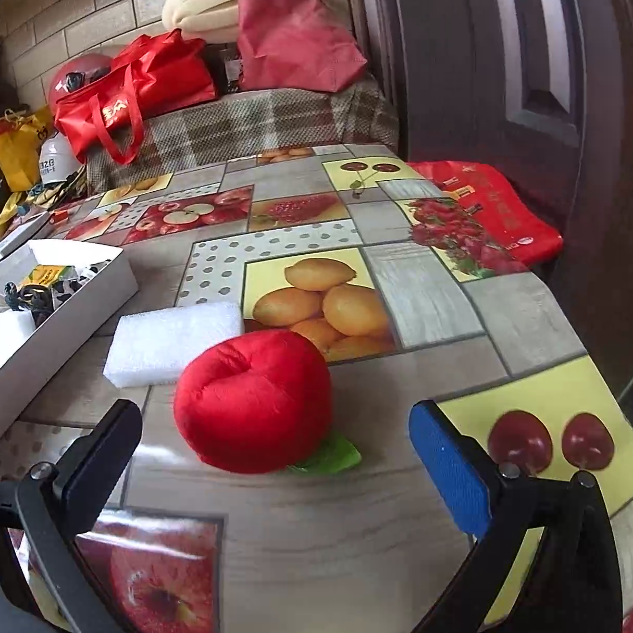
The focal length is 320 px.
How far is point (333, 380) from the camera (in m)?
0.169
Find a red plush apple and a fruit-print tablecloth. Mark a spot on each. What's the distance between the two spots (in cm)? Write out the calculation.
Red plush apple: pixel (253, 399), depth ~ 11.3 cm
Fruit-print tablecloth: pixel (331, 540), depth ~ 10.4 cm
Difference across the image ~ 6.8 cm
Depth difference = 11.3 - 10.4 = 0.9 cm
Distance = sqrt(difference across the image**2 + depth difference**2) = sqrt(6.8**2 + 0.9**2) = 6.9 cm
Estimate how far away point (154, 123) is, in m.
0.593
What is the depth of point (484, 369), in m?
0.150
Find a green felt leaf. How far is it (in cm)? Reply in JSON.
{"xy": [331, 457], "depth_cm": 13.0}
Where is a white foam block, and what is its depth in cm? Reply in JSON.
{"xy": [175, 344], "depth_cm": 18.2}
